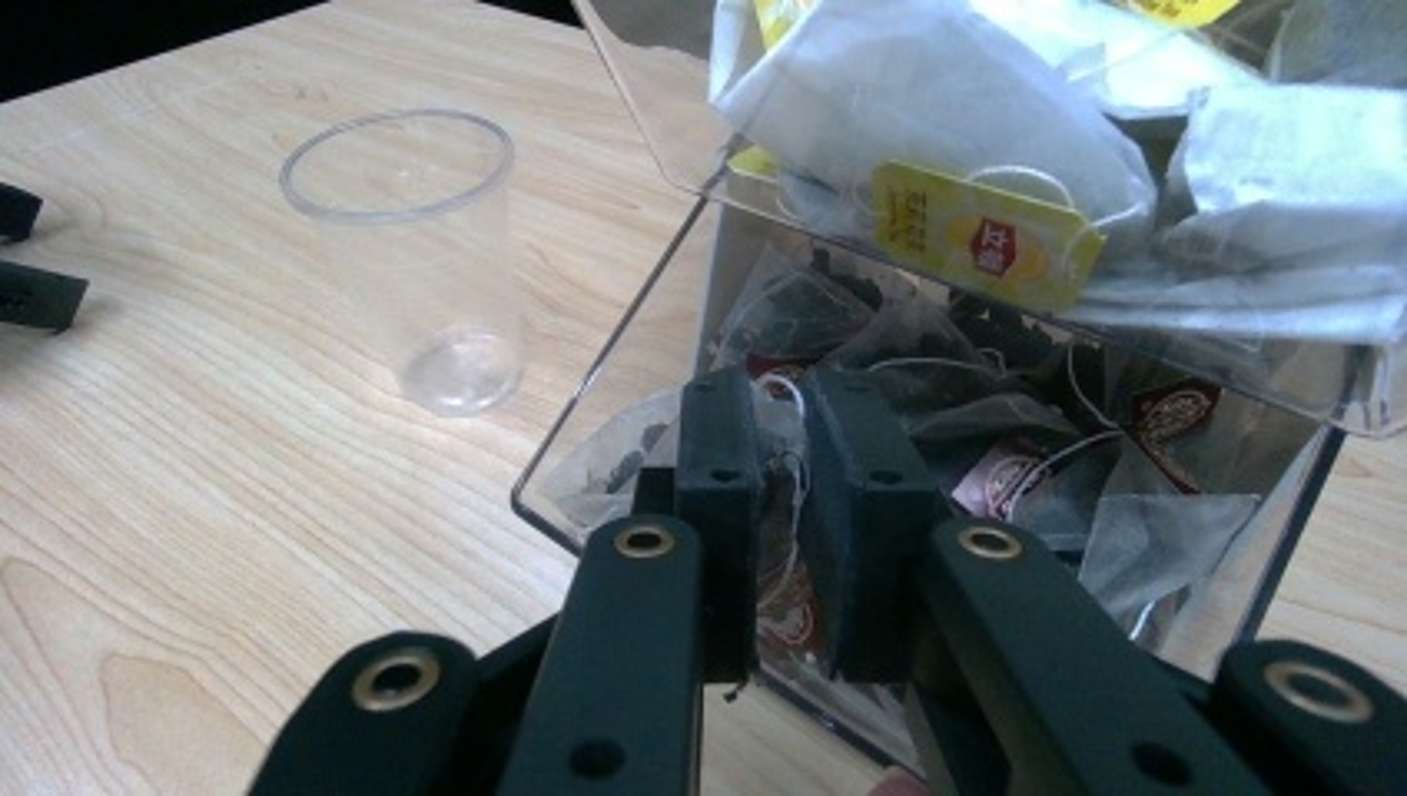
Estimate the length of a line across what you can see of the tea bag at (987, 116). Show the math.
True span ≈ 4.9 cm
Edges: (751, 72), (1135, 145)
Span in the image = √((1135 − 751)² + (145 − 72)²) = 391 px
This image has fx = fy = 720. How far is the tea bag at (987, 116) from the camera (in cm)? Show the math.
Distance from the camera = focal length × true span ÷ span in the image = 720 × 4.9 ÷ 391 = 9.0 cm
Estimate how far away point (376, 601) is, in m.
0.22
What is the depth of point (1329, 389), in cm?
9.7
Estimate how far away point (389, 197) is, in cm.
25.6
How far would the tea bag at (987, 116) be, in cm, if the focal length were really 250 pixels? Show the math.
Distance from the camera = focal length × true span ÷ span in the image = 250 × 4.9 ÷ 391 = 3.1 cm
